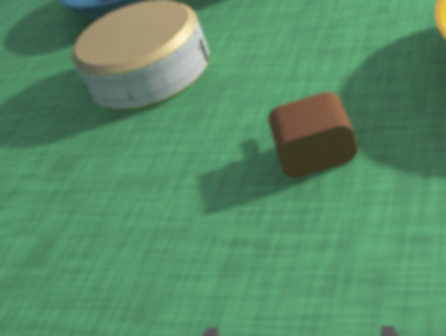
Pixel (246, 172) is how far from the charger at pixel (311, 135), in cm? 5 cm
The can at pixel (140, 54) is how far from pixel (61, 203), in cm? 10 cm
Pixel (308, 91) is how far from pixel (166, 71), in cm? 9 cm
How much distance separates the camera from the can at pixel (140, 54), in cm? 46 cm
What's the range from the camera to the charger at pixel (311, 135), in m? 0.37 m
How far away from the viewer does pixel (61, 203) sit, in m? 0.43 m
